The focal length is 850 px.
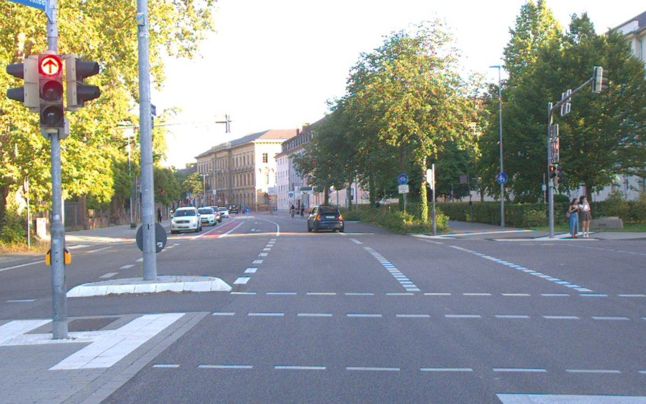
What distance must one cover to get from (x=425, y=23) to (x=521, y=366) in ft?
122

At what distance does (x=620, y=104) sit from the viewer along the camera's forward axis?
44399 millimetres

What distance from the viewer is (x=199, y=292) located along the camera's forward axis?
15.2m

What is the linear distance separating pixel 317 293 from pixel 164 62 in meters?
27.0

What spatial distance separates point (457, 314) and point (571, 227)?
86.0 ft

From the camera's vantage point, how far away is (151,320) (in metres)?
11.3

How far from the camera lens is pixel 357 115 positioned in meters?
45.7

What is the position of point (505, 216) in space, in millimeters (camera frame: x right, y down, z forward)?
(10374, 810, 47998)

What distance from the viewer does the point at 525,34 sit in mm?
55292

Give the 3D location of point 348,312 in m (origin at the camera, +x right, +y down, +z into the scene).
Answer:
(0.38, 1.53, 12.28)

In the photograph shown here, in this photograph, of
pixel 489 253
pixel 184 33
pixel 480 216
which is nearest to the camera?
pixel 489 253

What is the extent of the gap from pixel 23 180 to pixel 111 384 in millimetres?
32246

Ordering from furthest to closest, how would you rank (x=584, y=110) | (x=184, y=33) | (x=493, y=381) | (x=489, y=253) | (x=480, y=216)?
1. (x=480, y=216)
2. (x=584, y=110)
3. (x=184, y=33)
4. (x=489, y=253)
5. (x=493, y=381)

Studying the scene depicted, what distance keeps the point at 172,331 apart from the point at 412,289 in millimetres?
6603

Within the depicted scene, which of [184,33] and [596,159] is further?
[596,159]

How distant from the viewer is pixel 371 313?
1211cm

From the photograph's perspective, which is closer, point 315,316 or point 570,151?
point 315,316

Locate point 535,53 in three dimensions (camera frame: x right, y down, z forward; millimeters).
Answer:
(14307, -9480, 56617)

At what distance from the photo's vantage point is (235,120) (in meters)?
41.7

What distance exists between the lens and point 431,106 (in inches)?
1679

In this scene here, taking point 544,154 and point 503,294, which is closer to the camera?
point 503,294

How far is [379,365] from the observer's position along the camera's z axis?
27.0 feet

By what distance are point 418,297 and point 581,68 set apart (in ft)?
116
